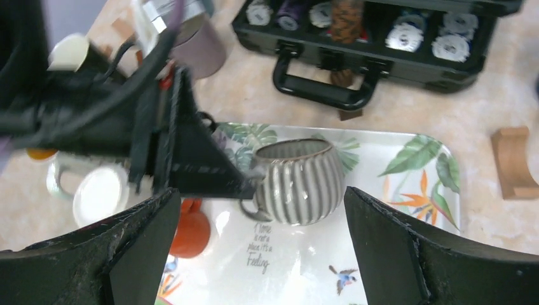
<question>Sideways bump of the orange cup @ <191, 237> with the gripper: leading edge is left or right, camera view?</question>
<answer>left</answer>
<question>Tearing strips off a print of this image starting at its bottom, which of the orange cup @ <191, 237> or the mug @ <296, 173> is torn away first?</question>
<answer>the orange cup</answer>
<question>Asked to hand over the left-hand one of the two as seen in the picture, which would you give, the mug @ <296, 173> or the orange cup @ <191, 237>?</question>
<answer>the orange cup</answer>
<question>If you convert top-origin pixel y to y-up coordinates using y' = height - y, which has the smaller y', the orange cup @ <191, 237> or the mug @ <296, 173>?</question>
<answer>the orange cup</answer>
